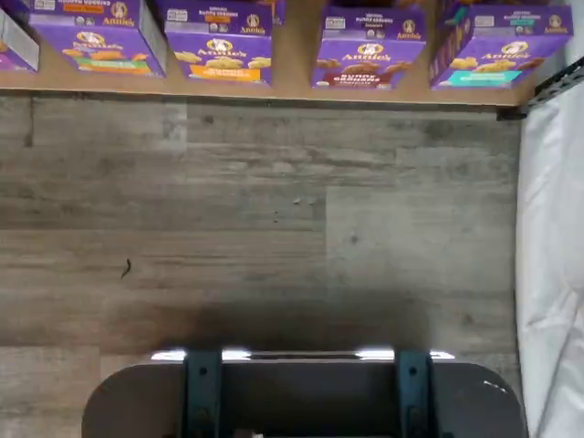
Prompt: What's the depth of the spot at (291, 207) in this frame?
Response: 97.3 centimeters

Prompt: The spot at (561, 418) is how far from the camera?
Response: 94.5 centimeters

Prompt: i need the depth for the spot at (538, 312)
Response: 96.0 centimeters

Prompt: depth from camera for the spot at (28, 100)
Response: 95.6 centimeters

Prompt: Could you figure out which of the spot at (132, 113) and the spot at (410, 47) is farther away?
Response: the spot at (132, 113)

Prompt: depth from camera for the spot at (395, 173)
Response: 98.7 centimeters

Prompt: What is the distance between the spot at (395, 173) and the spot at (132, 113), measured point to point?
Response: 47.6 centimeters

